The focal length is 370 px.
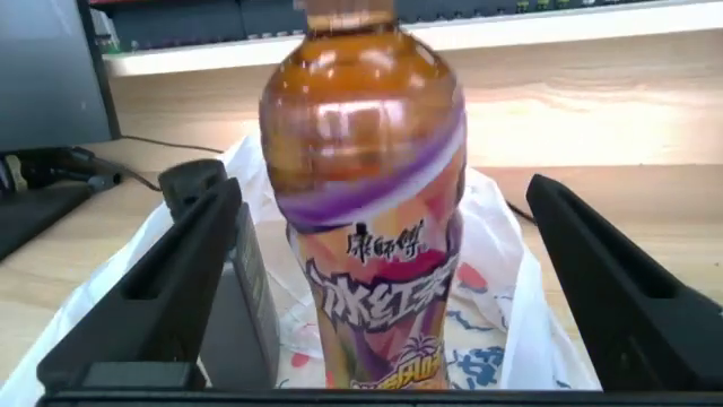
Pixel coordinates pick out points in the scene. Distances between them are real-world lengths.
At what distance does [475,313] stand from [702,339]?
229mm

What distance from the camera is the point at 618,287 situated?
0.265 ft

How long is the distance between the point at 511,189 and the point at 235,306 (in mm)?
363

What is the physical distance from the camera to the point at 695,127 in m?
0.43

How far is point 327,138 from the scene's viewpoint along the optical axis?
0.10 meters

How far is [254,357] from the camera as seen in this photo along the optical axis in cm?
21.8

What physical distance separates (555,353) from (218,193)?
7.68 inches

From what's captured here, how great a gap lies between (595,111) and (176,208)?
1.509ft

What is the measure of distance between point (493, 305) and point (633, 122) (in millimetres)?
321

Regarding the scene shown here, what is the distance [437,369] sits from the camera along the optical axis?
15.4 cm

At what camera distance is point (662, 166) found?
0.47m

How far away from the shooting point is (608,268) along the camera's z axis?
0.08 metres

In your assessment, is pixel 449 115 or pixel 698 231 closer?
pixel 449 115

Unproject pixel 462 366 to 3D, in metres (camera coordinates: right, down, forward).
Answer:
(0.066, 0.107, 0.244)

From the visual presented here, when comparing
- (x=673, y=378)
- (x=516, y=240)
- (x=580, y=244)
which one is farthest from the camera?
(x=516, y=240)

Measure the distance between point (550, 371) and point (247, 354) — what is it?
16.5 centimetres

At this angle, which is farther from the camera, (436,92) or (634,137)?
(634,137)

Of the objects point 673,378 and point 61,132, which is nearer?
point 673,378

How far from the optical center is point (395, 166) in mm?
101

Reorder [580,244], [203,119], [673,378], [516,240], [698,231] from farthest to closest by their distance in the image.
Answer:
[203,119] → [698,231] → [516,240] → [580,244] → [673,378]

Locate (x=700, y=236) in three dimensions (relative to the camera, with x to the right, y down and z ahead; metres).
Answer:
(0.325, 0.033, 0.358)

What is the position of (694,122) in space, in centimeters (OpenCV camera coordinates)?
(37.8, -9.1, 42.5)

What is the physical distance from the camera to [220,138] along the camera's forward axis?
533 millimetres
